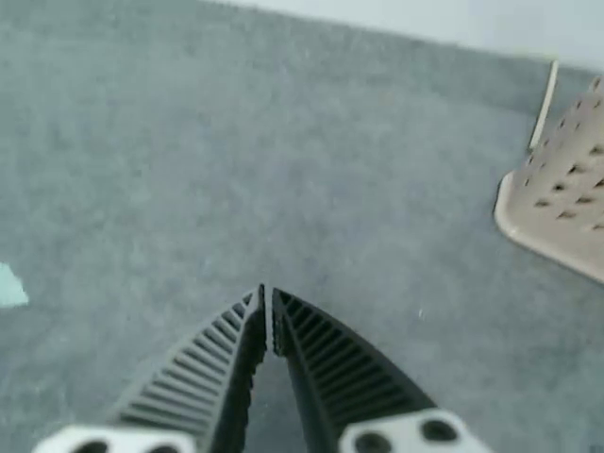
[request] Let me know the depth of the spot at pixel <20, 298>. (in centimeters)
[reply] Approximately 20.2 centimeters.
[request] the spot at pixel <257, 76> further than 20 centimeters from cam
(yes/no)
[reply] yes
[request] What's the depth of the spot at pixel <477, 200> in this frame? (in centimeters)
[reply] Maybe 30.9 centimeters.
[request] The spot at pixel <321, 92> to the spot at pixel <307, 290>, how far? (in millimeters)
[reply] About 183 millimeters, straight-line.
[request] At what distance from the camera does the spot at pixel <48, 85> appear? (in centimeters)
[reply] It's about 29.2 centimeters away.
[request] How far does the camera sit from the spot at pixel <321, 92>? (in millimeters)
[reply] The depth is 348 millimeters.
